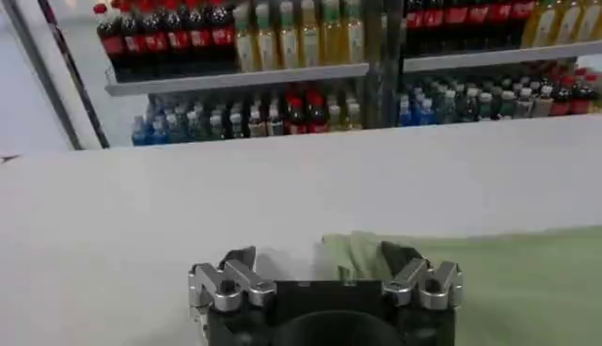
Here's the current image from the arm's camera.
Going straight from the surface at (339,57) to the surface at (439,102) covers 41.4 cm.
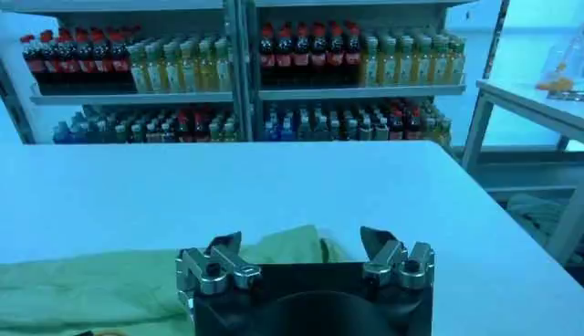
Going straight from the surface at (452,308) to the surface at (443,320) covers 2.0 cm.
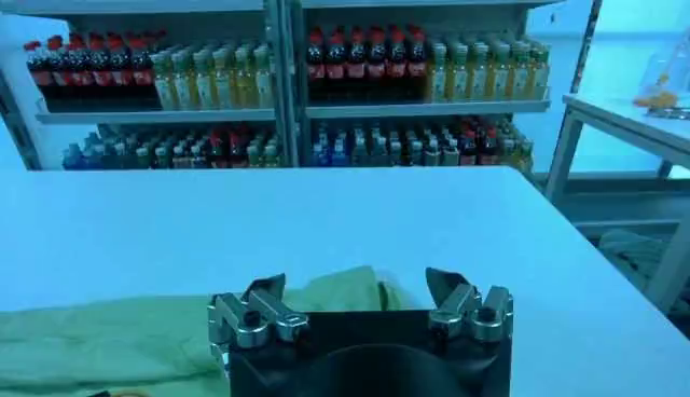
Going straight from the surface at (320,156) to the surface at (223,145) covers 38.6 cm.
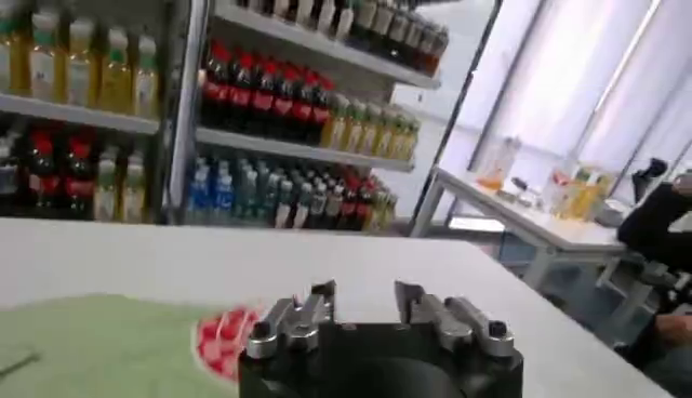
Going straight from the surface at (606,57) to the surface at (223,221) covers 305.8 cm.
